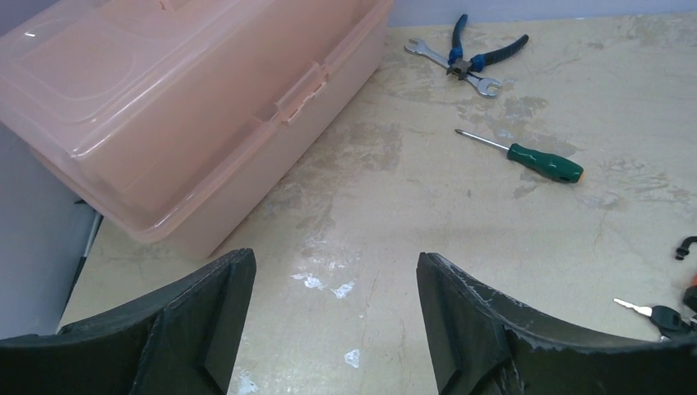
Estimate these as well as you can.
- Were the silver key seen at (644, 310) moved across to the gripper's other side, would it appear left of the gripper in the image?
1) yes
2) no
- 1
- Moving sideways at a steady speed, the silver key seen at (644, 310) would exit the picture slowest by heading which way, right or left?
1) left
2) right
- 1
